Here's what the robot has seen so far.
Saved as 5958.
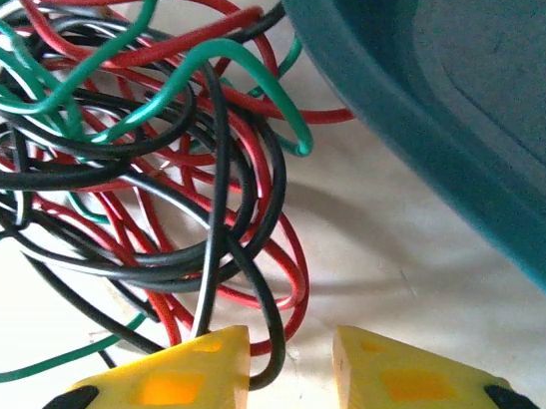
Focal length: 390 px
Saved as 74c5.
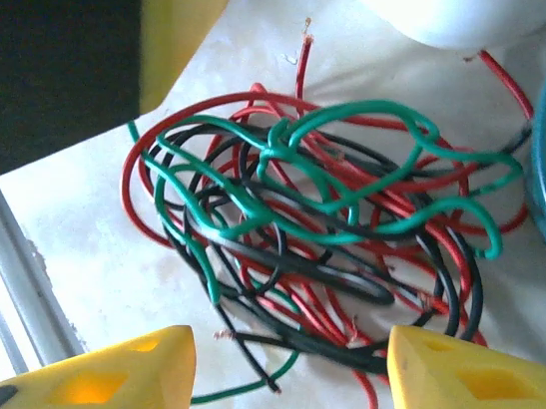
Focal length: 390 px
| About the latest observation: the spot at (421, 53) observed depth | 6.3 in |
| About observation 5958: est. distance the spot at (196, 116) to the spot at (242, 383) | 2.6 in |
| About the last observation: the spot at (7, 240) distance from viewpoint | 9.2 in |
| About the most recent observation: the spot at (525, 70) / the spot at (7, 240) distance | 10.9 in |
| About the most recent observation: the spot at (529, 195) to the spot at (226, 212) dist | 4.9 in |
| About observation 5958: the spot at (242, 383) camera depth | 3.3 in |
